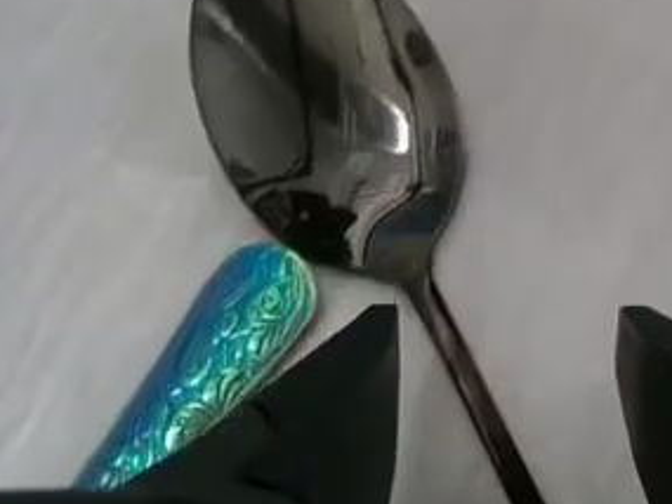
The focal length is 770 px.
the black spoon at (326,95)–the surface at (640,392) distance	81 mm
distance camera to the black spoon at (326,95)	145 mm
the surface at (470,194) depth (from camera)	151 mm
